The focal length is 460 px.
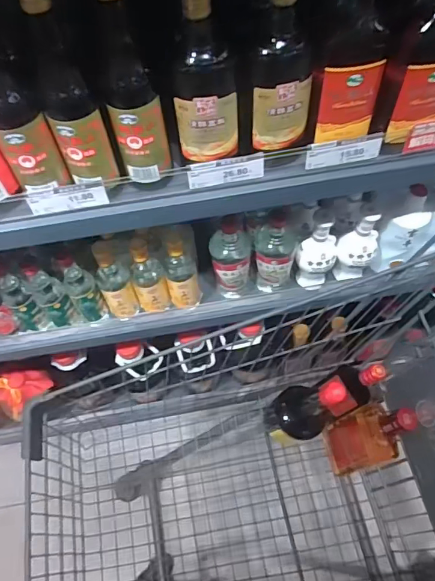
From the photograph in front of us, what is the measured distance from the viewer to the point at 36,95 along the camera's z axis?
1.621 feet

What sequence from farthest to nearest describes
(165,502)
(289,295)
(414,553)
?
(289,295) > (165,502) > (414,553)

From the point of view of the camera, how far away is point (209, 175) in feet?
1.97

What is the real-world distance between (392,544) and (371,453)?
16.7 centimetres

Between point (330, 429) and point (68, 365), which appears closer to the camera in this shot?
point (330, 429)

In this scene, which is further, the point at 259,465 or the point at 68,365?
the point at 68,365

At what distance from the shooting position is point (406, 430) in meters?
0.70

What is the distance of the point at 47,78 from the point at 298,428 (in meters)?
0.64

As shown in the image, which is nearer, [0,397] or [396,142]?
[396,142]

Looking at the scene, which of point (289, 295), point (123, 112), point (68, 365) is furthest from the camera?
point (68, 365)

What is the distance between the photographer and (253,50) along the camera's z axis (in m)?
0.51

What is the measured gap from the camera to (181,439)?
2.838 ft

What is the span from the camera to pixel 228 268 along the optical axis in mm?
821

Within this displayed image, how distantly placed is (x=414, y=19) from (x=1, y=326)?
79.5cm

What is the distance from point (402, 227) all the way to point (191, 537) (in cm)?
64.8

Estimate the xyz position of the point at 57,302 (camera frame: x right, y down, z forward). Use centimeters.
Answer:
(-28.2, 2.2, 81.1)

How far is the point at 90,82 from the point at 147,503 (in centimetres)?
67.6

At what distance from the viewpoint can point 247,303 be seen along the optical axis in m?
0.91

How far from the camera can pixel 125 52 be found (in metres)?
0.49

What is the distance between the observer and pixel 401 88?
549 mm

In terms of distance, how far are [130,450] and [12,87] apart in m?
0.63

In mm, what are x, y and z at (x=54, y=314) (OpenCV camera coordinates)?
(-295, 43, 830)

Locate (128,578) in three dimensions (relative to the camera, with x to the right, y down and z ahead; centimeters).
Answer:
(-14.5, 46.8, 74.7)
